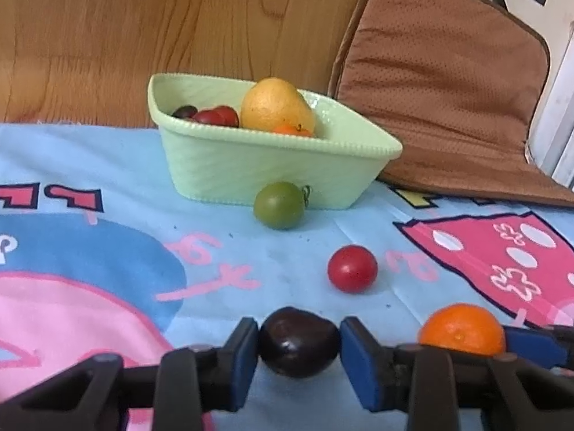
Query: What would you say the width of the red tomato at <351, 267> is in inches? Tell me briefly.
Result: Just about 1.0 in.
Query: Find the real distance, not the image one, between the red tomato at <351, 267> and the pale green basket at <218, 165>. (in inches) Tell me briefly.
Result: Around 3.8 in.
Query: Compute the norm of the vector from the green tomato at <280, 204> to the brown cushion at <434, 62>. (in inches) Tell me briefly.
Result: approx 13.2 in
Query: check: width of the green tomato at <280, 204> < 3 in? Reply YES or NO.
Result: YES
Query: From where this photo was taken, how far away is the pale green basket in inches? Tell me briefly.
Result: 9.7 in or so.
Query: From the camera's point of view, which is nearer: the red tomato at <351, 267> or the green tomato at <280, 204>? Tell me briefly.
Result: The red tomato, it seems.
